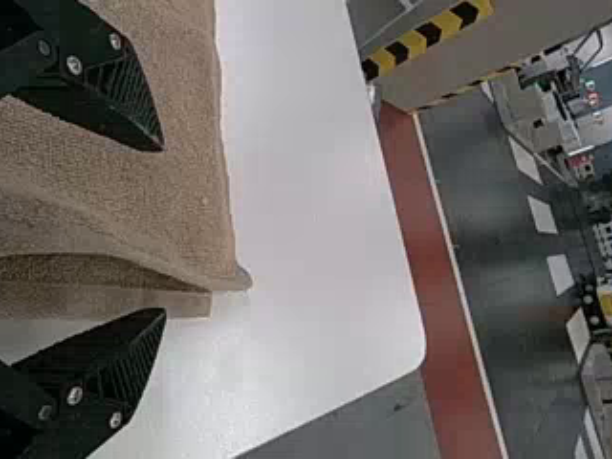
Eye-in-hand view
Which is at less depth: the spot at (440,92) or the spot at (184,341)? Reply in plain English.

It looks like the spot at (184,341) is nearer.

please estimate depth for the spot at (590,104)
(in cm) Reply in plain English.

1021 centimeters.

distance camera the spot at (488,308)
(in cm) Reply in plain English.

I'd say 323 centimeters.

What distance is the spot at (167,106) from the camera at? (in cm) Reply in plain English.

I'd estimate 28 centimeters.

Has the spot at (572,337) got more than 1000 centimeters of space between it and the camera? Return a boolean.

False

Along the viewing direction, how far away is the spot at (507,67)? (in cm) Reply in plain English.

It's 254 centimeters away.

